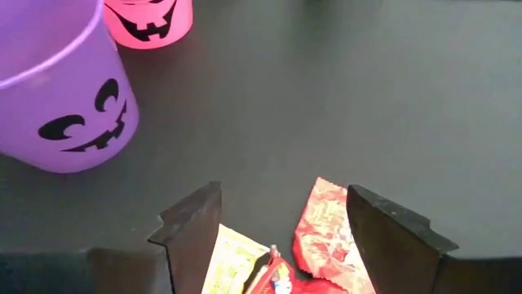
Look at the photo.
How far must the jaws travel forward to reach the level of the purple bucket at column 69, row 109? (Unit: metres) 0.083 metres.
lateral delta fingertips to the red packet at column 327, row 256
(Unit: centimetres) 3.6 centimetres to the right.
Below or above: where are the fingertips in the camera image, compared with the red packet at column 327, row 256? Above.
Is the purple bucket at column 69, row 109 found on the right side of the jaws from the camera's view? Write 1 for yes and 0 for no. 0
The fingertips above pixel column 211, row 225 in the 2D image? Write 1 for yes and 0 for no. 1.
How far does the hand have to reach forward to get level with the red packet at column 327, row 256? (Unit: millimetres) 59 millimetres.
